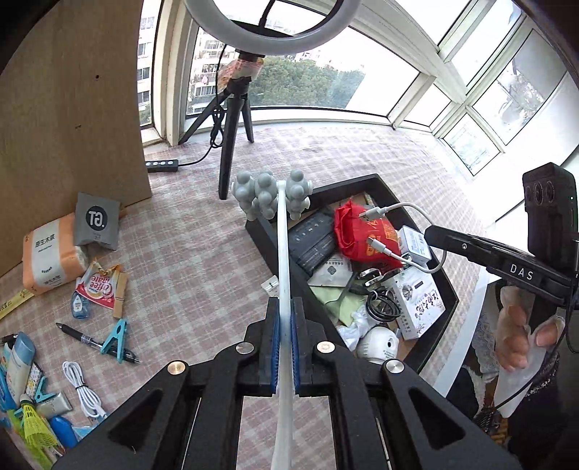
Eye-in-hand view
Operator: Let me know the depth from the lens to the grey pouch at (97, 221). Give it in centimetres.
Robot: That's 21.3 centimetres.
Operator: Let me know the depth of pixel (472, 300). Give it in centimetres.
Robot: That's 46.8 centimetres.
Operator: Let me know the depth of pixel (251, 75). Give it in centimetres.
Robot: That's 21.8 centimetres.
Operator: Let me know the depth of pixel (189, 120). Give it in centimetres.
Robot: That's 36.0 centimetres.
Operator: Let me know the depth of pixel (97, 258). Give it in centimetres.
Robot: That's 21.5 centimetres.
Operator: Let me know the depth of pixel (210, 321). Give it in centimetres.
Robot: That's 24.0 centimetres.
